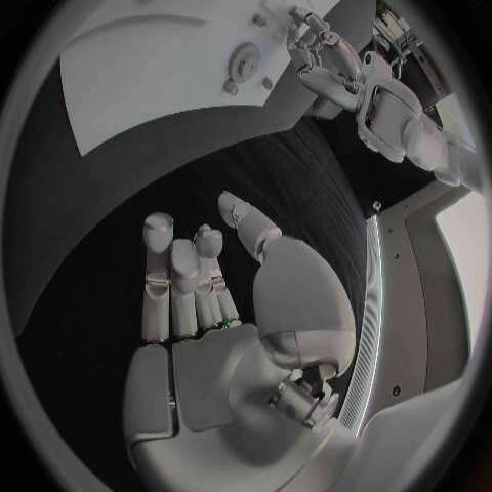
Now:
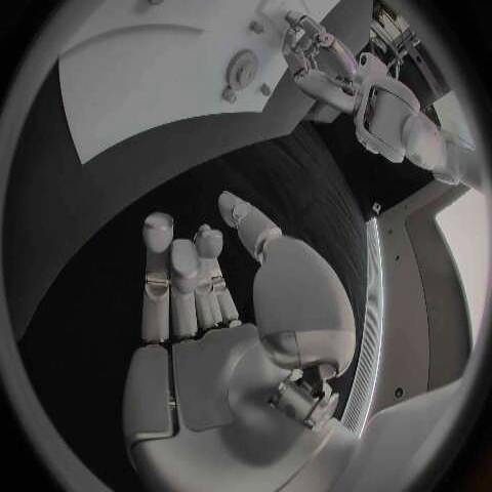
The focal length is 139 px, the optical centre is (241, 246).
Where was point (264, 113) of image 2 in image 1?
[266, 107]
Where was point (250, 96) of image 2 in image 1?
[252, 89]
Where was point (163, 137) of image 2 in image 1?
[163, 129]
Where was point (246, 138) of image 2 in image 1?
[247, 133]
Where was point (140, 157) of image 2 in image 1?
[140, 149]
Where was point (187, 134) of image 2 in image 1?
[187, 127]
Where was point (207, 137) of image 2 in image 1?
[208, 130]
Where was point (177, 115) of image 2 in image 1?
[178, 106]
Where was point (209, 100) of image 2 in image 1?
[210, 92]
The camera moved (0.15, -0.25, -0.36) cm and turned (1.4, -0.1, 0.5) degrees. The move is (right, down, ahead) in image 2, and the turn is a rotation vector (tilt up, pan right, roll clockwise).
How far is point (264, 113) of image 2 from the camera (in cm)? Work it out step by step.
Same point in image 1: (266, 107)
Lens distortion: too large to triangulate
Depth by eye ≈ 34.8 cm
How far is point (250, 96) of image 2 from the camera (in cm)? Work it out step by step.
Same point in image 1: (252, 89)
Lens distortion: too large to triangulate
Depth by eye ≈ 23.7 cm
